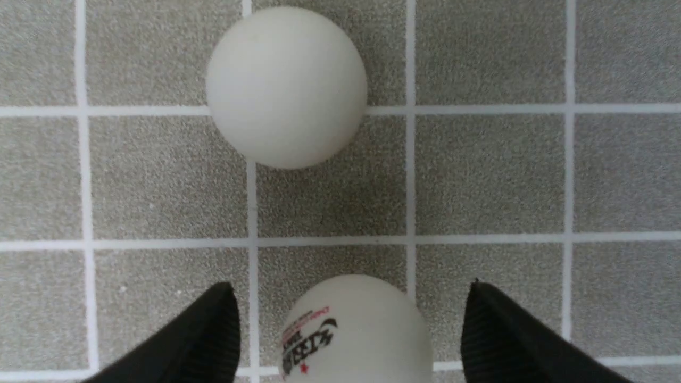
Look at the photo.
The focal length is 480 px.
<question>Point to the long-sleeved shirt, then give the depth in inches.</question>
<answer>Not found.</answer>
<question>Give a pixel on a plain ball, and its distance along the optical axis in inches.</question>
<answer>[285, 87], 4.3 inches</answer>
